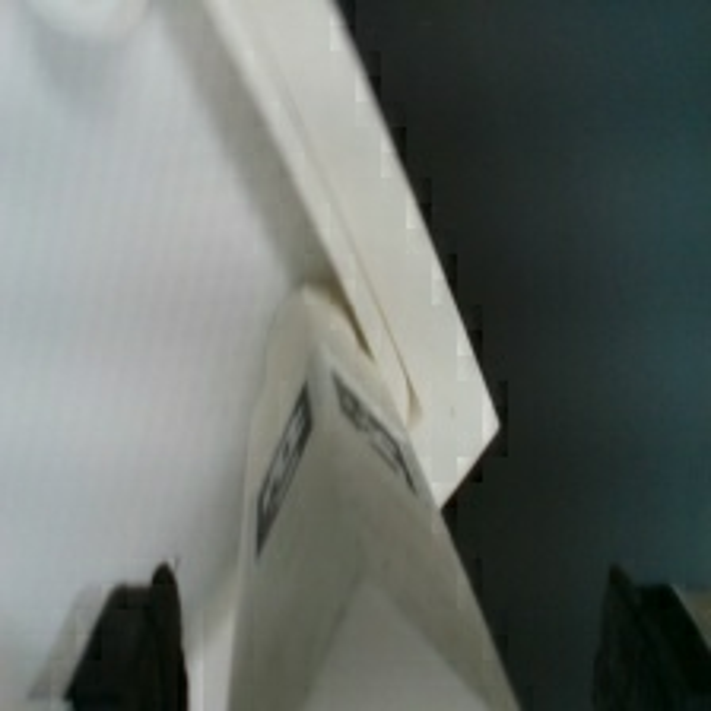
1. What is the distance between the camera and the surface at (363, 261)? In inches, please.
6.2 inches
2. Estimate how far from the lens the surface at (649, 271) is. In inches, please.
8.2 inches
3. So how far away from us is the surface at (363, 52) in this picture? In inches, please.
6.9 inches
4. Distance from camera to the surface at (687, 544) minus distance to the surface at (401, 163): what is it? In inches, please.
1.8 inches
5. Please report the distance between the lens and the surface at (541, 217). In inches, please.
7.7 inches
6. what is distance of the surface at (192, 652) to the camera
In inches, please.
7.2 inches
